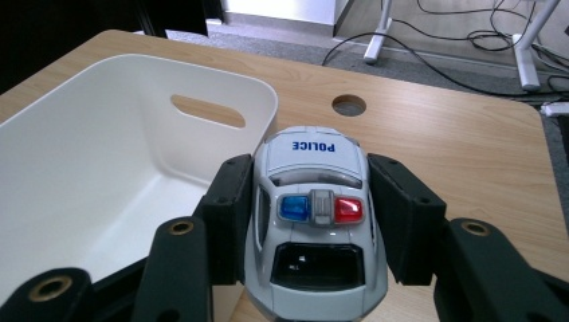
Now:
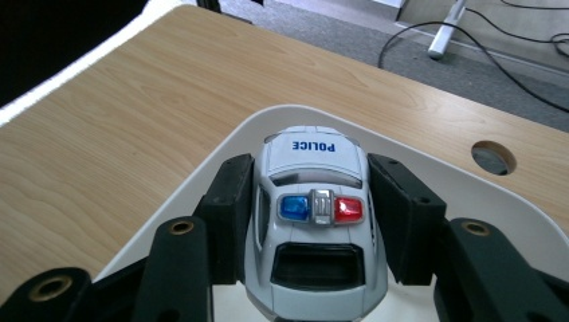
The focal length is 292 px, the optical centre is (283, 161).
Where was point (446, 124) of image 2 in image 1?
[314, 88]
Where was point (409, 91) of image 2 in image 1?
[288, 69]
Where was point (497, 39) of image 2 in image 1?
[422, 41]
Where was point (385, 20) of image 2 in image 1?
[324, 37]
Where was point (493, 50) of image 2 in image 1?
[420, 51]
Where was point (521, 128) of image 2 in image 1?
[373, 83]
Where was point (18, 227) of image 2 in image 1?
out of view
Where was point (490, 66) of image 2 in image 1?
[419, 64]
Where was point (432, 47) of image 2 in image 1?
[367, 54]
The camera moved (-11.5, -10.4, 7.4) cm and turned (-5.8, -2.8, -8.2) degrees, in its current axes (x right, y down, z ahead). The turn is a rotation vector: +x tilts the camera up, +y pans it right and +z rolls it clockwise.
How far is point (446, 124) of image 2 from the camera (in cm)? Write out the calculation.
Match in image 1: (314, 88)
Lens distortion: small
Without the rotation = (314, 88) rotated by (5.8, 2.8, 8.2) degrees = (342, 62)
Parallax in x = 342 - 446 = -104 px
Pixels from centre = 342 - 283 = 59 px
Depth = (focal length × move right - pixels from centre × move ahead) / parallax = (292 × (-11.5) - 59 × 7.4) / (-104) = (-3358 - 436.6) / (-104) = -3794.6 / (-104) = 36.5 cm
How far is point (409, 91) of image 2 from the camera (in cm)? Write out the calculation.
Match in image 1: (288, 69)
Lens distortion: small
Without the rotation = (288, 69) rotated by (5.8, 2.8, 8.2) degrees = (319, 38)
Parallax in x = 319 - 409 = -90 px
Pixels from centre = 319 - 283 = 36 px
Depth = (focal length × move right - pixels from centre × move ahead) / parallax = (292 × (-11.5) - 36 × 7.4) / (-90) = (-3358 - 266.4) / (-90) = -3624.4 / (-90) = 40.3 cm
